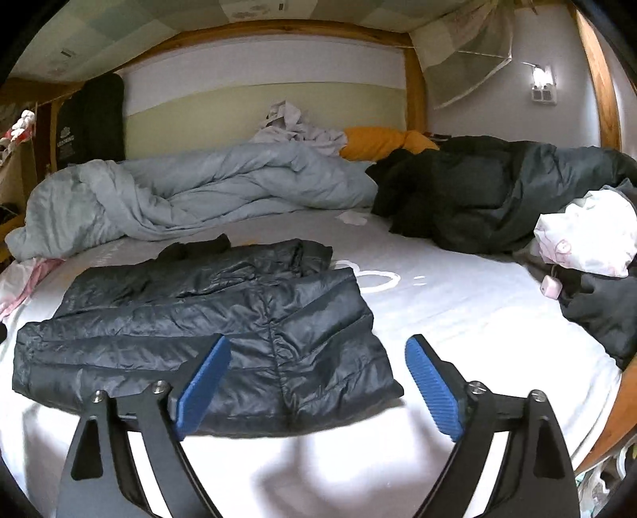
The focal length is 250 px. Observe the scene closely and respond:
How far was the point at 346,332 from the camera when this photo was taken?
8.16 inches

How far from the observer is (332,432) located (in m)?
0.172

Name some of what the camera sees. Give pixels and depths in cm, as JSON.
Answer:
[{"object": "bare white bed sheet", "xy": [458, 311], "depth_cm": 29.0}]

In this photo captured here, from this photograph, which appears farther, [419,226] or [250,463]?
[419,226]

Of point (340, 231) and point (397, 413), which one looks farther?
point (340, 231)

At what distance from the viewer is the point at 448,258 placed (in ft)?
1.416

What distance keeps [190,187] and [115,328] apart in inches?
24.29

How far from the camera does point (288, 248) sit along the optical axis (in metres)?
0.356

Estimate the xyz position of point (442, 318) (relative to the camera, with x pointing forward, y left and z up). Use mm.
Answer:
(282, -162, -64)

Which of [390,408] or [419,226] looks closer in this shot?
[390,408]

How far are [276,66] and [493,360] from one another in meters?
1.274

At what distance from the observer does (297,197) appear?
2.456 feet

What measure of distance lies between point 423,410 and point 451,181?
0.387 meters

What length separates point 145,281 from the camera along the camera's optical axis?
0.343 metres

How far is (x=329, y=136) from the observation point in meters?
0.917

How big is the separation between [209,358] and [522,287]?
0.463 metres

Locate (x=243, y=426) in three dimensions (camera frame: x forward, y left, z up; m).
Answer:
(0.162, 0.060, -0.127)

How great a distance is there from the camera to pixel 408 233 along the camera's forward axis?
55.2 centimetres
